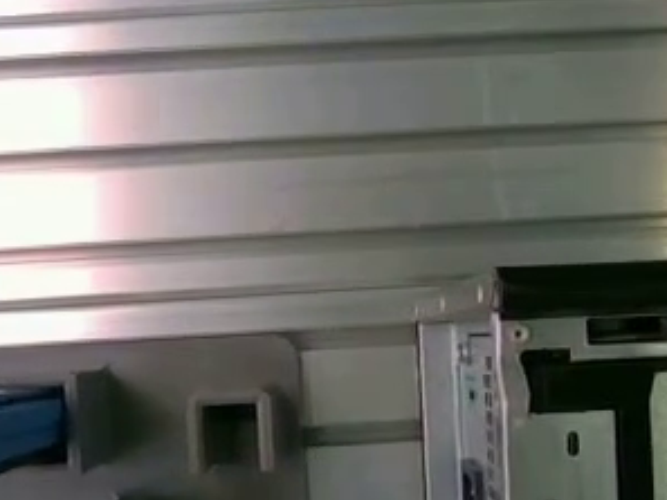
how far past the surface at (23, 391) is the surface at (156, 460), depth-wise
53 mm
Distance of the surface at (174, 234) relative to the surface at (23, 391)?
96 mm
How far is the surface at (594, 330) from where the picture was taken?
199 mm
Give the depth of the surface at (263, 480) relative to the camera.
352 mm
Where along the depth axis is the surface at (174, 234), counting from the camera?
368 mm
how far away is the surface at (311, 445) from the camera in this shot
360 mm
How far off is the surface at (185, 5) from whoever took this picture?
377 mm
